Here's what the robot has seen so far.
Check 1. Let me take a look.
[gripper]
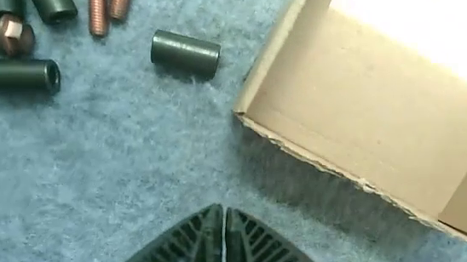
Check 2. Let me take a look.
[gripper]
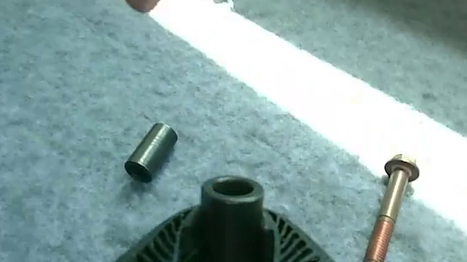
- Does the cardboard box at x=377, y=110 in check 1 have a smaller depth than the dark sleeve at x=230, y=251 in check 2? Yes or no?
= No.
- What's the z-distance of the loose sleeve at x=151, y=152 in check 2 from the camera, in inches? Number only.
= 8.8
